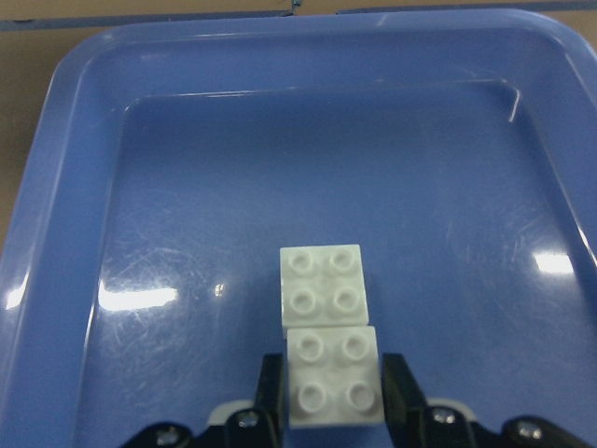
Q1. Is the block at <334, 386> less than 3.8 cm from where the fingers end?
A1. Yep

